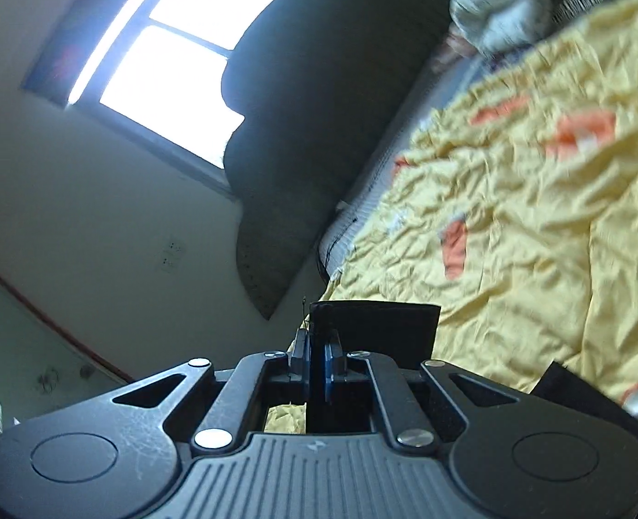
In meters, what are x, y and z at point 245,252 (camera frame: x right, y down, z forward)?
(-0.321, -0.030, 1.493)

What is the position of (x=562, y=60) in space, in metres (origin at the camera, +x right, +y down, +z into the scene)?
(0.329, -0.267, 0.319)

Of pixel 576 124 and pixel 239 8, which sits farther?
pixel 239 8

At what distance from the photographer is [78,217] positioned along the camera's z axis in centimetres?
145.4

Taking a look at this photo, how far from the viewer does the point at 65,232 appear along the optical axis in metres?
1.458

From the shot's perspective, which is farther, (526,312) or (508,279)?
(508,279)

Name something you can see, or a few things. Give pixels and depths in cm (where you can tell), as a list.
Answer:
- wall switch (170, 255): 151.7 cm
- pants (380, 326)
- bright window (182, 55)

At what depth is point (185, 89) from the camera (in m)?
1.422

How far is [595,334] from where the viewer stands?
16.1cm

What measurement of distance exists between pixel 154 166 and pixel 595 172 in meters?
1.627

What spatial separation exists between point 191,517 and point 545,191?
13.24 inches

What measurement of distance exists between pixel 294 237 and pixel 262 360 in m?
1.402

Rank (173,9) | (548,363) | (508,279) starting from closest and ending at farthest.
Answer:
(548,363) → (508,279) → (173,9)

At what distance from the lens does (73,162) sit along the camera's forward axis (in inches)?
55.11

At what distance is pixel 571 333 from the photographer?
181mm

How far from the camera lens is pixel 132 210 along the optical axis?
1.472 m

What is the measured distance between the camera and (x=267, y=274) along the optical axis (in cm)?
151.5

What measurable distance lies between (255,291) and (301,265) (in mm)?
236
